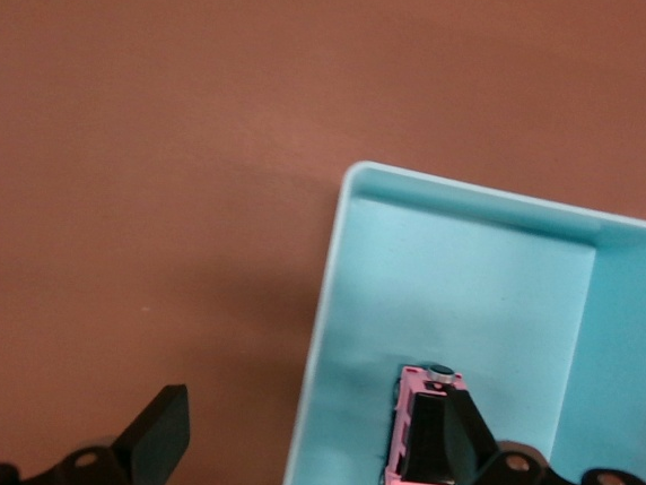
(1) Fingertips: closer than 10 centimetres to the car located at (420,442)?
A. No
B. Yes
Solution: A
